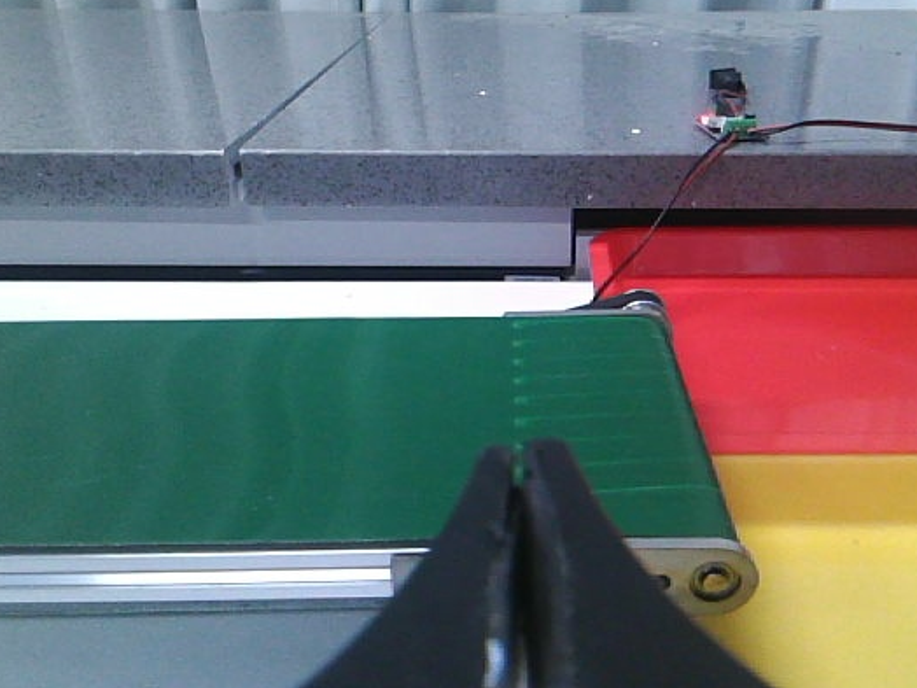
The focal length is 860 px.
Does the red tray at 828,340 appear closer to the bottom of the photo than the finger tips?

no

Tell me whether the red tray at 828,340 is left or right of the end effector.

right

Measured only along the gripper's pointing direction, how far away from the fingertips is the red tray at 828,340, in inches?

14.8

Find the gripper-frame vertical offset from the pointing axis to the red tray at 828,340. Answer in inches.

5.8 down

